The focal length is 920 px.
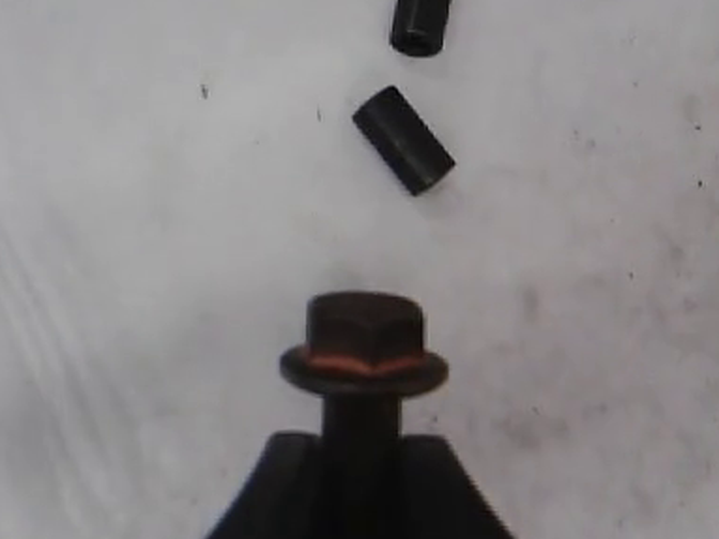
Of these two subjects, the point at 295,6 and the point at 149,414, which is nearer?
the point at 149,414

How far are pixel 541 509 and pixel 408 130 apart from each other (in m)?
0.13

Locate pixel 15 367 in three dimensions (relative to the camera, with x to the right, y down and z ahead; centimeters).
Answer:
(-10.1, 2.9, 27.3)

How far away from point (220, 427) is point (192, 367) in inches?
0.79

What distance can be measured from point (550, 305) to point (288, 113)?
10.8cm

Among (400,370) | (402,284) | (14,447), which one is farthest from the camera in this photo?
(402,284)

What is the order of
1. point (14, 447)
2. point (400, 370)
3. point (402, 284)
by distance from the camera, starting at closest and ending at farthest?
point (400, 370), point (14, 447), point (402, 284)

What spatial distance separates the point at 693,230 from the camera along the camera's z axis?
1.076ft

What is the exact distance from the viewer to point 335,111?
12.08 inches

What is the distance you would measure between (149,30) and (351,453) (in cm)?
22.1

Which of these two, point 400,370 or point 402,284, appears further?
point 402,284

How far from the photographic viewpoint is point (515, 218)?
0.31m

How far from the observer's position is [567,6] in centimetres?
33.2

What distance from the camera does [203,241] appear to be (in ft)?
0.95

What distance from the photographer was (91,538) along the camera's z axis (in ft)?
0.88

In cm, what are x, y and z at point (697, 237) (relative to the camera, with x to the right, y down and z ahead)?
(11.9, -1.1, 32.8)

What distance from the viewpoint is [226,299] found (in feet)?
0.95

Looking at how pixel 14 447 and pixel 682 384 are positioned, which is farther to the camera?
pixel 682 384

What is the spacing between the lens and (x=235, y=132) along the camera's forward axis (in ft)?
0.98

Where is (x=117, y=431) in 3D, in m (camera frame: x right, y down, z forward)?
(-0.072, 0.048, 0.276)

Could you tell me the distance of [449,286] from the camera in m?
0.30

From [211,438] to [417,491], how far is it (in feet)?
0.63

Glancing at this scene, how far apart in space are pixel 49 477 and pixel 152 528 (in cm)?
3.3
